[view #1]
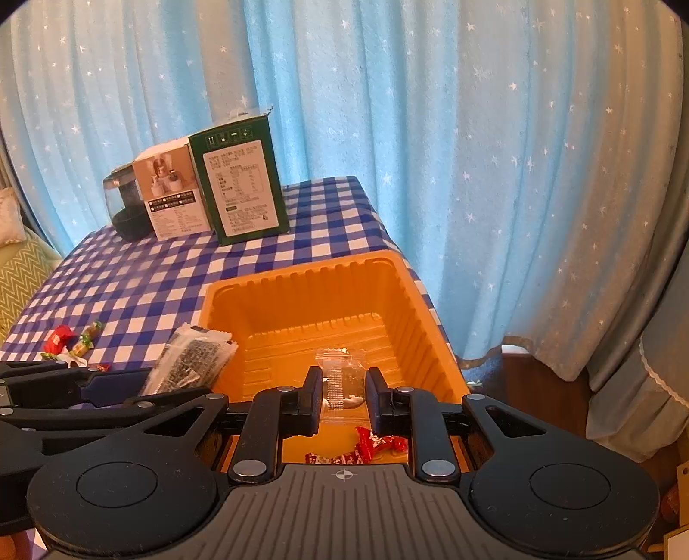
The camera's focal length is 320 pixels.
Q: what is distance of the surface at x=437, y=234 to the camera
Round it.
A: Relative to the camera, the surface at x=437, y=234 sits at a depth of 85 centimeters.
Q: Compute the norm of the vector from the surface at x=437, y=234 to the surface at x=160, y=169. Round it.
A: The 3D distance between the surface at x=437, y=234 and the surface at x=160, y=169 comes to 70 centimeters.
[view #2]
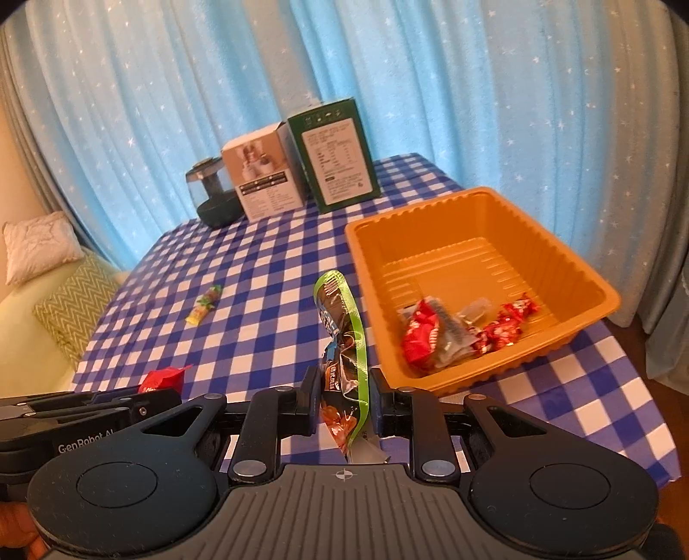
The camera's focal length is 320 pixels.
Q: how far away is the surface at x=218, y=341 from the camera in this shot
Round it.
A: The estimated depth of the surface at x=218, y=341 from the camera is 42 centimeters.
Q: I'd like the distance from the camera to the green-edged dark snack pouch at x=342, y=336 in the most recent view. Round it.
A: The distance between the camera and the green-edged dark snack pouch at x=342, y=336 in the most recent view comes out to 15 centimeters.
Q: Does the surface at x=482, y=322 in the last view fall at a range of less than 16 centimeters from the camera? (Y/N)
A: N
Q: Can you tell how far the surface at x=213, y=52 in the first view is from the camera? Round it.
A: The surface at x=213, y=52 in the first view has a depth from the camera of 52 centimeters.
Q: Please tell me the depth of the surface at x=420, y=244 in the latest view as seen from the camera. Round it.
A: Along the camera's viewing axis, the surface at x=420, y=244 in the latest view is 43 centimeters out.
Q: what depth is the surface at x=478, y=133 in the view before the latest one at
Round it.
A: In camera coordinates, the surface at x=478, y=133 in the view before the latest one has a depth of 63 centimeters.
